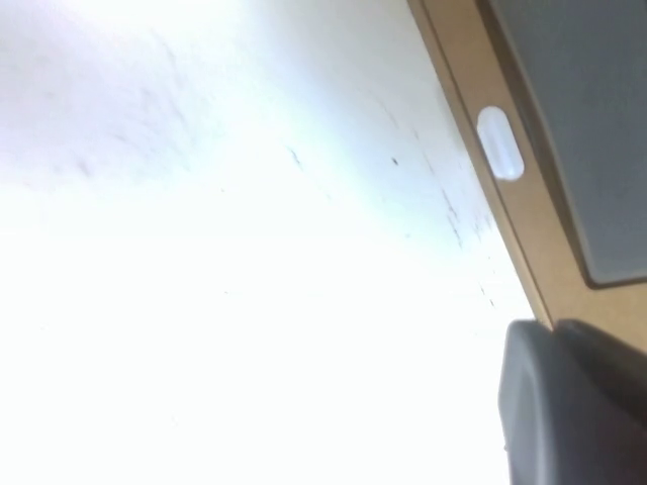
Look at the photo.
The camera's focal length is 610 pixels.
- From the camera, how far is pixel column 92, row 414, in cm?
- about 17 cm
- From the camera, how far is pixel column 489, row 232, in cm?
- about 36 cm
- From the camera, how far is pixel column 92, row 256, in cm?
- about 18 cm
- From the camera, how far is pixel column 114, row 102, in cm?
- about 20 cm
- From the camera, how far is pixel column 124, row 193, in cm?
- about 20 cm
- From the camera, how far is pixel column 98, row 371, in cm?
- about 18 cm
